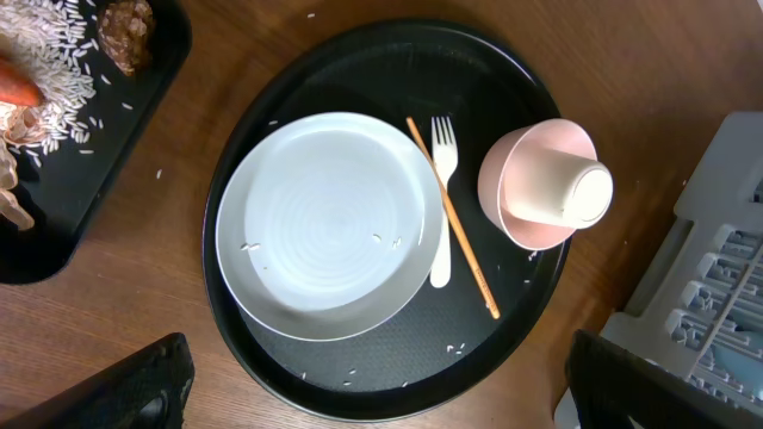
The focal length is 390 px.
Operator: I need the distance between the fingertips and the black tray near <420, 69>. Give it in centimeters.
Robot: 28.0 cm.
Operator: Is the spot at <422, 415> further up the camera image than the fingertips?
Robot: No.
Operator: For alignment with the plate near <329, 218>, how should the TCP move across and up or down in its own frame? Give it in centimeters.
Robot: 4.5 cm to the left, 7.2 cm down.
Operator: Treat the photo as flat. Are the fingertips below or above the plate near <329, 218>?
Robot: Below.
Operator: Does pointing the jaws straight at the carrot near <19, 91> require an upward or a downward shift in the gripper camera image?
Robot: Up.
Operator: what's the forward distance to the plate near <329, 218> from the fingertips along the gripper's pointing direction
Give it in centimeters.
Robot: 21.7 cm.
